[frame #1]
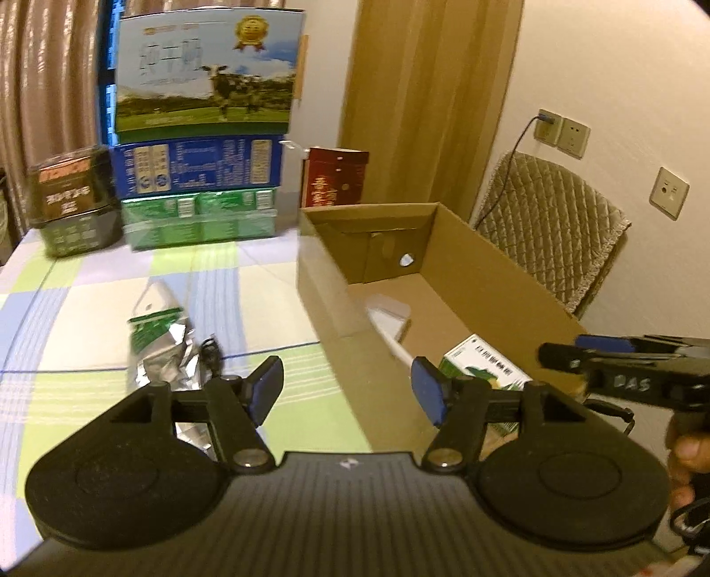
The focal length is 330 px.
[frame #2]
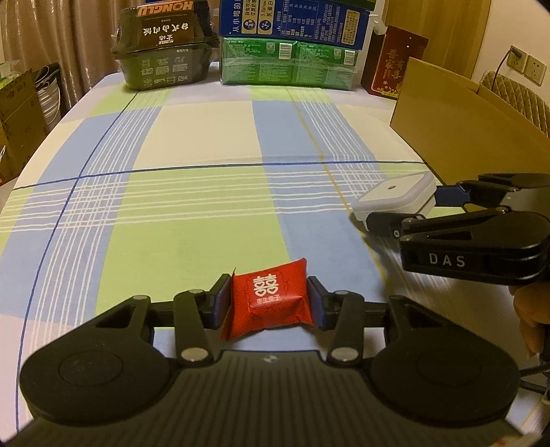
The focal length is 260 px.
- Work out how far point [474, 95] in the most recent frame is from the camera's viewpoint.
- about 196 mm
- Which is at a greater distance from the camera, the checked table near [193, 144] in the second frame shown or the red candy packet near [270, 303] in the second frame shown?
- the checked table
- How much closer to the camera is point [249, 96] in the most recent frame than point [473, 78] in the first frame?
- 327 mm
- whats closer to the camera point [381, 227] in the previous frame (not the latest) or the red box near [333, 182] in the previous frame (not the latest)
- point [381, 227] in the previous frame (not the latest)
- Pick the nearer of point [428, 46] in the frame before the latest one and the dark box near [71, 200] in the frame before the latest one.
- the dark box near [71, 200] in the frame before the latest one
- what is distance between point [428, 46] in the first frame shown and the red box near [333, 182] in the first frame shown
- about 466 mm
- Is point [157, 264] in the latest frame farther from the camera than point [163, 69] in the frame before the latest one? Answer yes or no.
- no
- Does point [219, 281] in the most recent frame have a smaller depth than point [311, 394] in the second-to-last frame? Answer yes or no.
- yes
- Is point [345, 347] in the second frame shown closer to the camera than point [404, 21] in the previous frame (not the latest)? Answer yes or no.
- yes
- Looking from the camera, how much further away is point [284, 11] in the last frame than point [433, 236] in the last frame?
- about 224 mm
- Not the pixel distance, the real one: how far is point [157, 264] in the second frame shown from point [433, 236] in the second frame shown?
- about 180 mm
